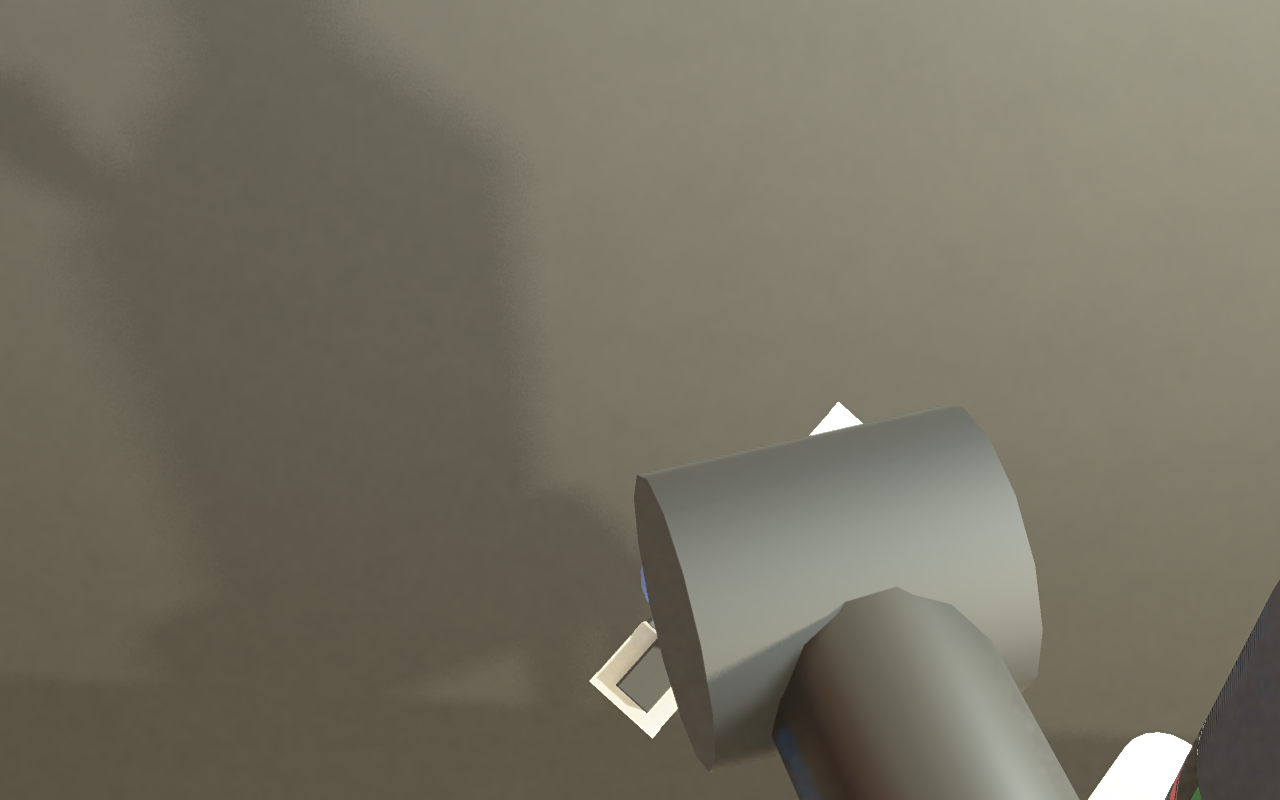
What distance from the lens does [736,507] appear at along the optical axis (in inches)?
13.55

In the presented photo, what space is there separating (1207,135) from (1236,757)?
0.487m

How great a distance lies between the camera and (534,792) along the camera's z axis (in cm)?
163.1

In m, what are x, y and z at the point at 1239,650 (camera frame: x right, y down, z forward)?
(0.437, 0.183, 1.351)

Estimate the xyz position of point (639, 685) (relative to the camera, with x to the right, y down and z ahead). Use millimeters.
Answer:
(0, 84, 544)

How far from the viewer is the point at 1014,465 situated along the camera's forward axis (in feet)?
3.874

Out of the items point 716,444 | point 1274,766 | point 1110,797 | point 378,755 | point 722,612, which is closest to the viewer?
point 722,612

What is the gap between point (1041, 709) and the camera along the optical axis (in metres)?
1.444

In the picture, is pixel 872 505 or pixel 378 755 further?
pixel 378 755

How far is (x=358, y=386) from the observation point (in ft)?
3.800

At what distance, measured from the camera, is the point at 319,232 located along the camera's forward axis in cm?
104.2

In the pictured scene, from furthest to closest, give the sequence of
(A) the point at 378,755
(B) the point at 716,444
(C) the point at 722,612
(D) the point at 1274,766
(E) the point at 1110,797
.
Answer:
(A) the point at 378,755 > (B) the point at 716,444 > (E) the point at 1110,797 > (D) the point at 1274,766 > (C) the point at 722,612

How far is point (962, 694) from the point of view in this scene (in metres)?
0.325

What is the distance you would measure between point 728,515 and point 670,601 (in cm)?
2.7

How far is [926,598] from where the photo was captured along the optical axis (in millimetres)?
340

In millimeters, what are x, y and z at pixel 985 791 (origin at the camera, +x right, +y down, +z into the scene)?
(58, 66, 311)

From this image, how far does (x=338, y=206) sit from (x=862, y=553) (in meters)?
0.727

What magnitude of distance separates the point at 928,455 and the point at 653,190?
659 millimetres

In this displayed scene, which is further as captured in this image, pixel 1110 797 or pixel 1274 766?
pixel 1110 797

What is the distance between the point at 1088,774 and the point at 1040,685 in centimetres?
16.3

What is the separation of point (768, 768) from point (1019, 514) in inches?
49.25

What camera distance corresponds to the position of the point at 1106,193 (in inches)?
38.40

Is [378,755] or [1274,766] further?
[378,755]
